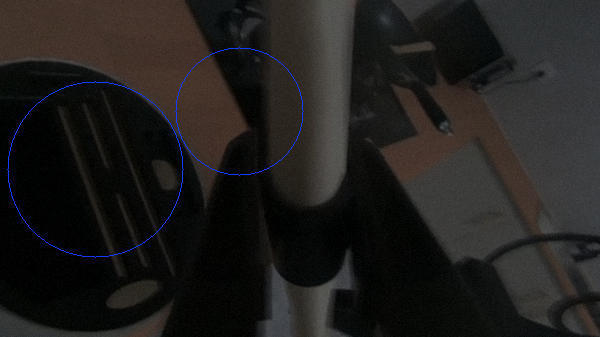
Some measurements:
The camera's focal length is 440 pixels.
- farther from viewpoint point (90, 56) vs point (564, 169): Point (564, 169)
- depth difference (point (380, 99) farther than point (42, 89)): 98.0 centimetres
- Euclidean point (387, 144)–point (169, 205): 92.9 centimetres
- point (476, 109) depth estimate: 187.3 centimetres
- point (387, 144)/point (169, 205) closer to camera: Point (169, 205)
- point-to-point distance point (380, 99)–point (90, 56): 82.4 centimetres
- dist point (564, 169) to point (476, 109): 44.4 centimetres
